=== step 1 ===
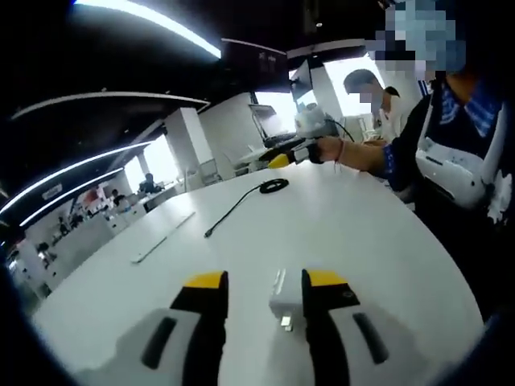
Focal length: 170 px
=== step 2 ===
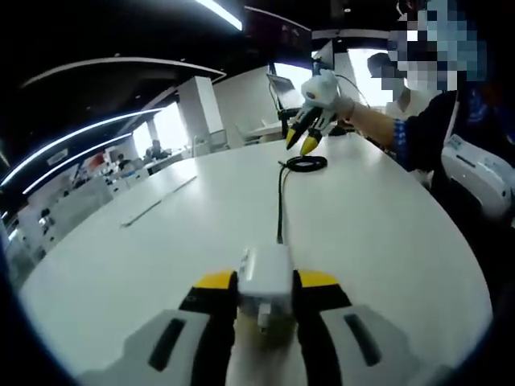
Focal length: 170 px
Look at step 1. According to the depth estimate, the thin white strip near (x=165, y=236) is 1.4 feet from the camera.
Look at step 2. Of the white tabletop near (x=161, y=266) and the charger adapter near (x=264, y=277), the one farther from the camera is the white tabletop.
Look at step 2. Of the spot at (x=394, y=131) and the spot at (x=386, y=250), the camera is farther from the spot at (x=394, y=131).
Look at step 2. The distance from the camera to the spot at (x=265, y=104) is 14.5 feet.
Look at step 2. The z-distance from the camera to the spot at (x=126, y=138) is 15.8 feet.
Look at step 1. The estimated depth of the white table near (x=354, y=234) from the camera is 0.7 feet.
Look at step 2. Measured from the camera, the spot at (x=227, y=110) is 15.9 feet away.
